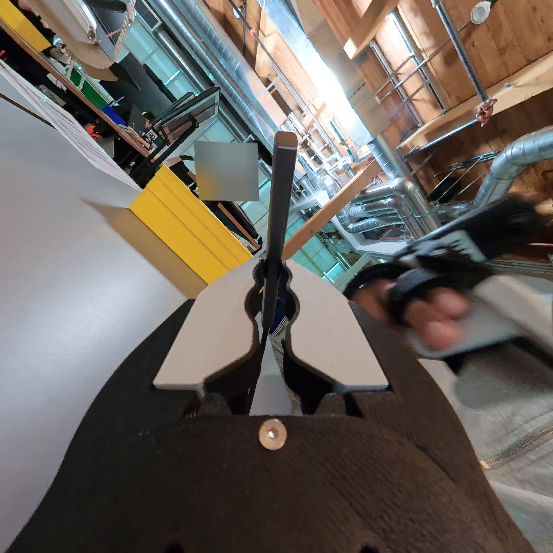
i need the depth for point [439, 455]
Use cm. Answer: 5.0 cm
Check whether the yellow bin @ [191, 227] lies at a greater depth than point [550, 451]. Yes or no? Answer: yes
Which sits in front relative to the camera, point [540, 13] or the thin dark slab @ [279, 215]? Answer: the thin dark slab @ [279, 215]
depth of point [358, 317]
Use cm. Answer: 8.5 cm
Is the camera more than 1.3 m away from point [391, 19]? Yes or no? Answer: yes
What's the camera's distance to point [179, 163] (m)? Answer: 3.144 m
